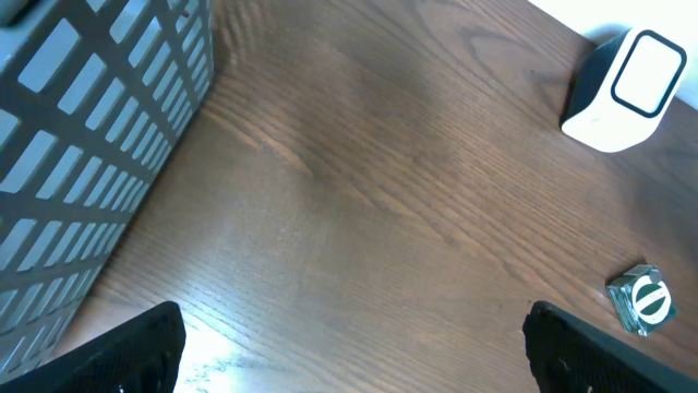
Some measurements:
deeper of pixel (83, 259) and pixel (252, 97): pixel (252, 97)
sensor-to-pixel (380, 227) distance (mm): 384
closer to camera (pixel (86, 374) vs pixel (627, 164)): pixel (86, 374)
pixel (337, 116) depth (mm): 392
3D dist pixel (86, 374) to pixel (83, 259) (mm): 215
